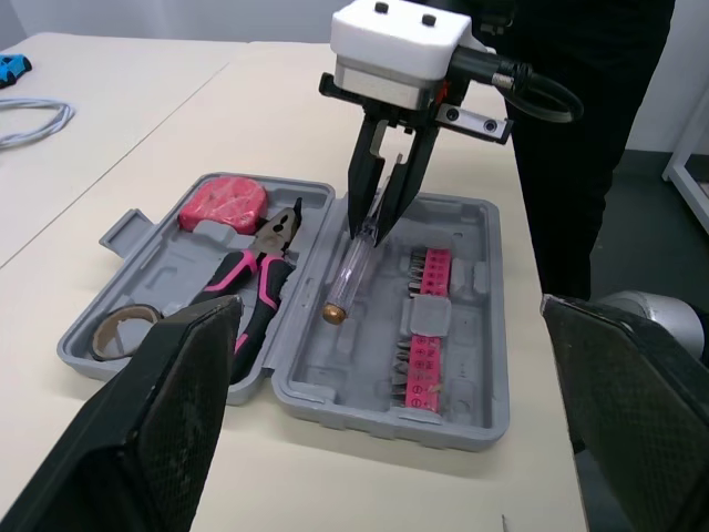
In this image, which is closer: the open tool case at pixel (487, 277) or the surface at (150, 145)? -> open tool case at pixel (487, 277)
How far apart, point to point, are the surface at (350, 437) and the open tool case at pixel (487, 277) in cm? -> 13.3
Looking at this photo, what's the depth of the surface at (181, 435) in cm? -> 6.7
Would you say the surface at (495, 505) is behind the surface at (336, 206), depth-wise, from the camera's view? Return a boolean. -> false
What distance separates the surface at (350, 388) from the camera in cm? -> 23.4
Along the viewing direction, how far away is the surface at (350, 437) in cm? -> 22.1
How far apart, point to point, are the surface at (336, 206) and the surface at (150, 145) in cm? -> 24.3
